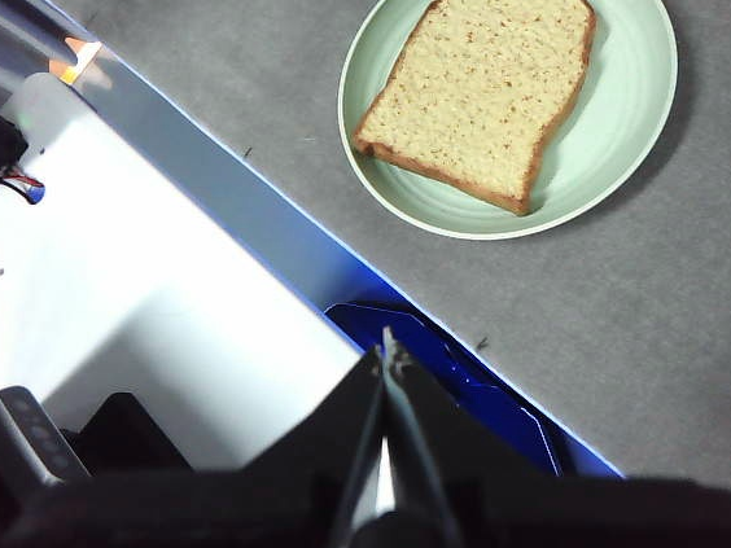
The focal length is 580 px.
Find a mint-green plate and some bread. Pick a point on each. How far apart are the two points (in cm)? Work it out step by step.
Mint-green plate: pixel (612, 131), depth ~ 33.4 cm
Bread: pixel (487, 73), depth ~ 35.3 cm
Offset across the image ~ 7.8 cm
Depth offset = 35.3 - 33.4 = 1.9 cm
Distance = sqrt(offset across the image**2 + depth offset**2) = sqrt(7.8**2 + 1.9**2) = 8.0 cm
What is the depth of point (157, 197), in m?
0.437
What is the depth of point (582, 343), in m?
0.320
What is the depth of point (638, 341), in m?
0.310
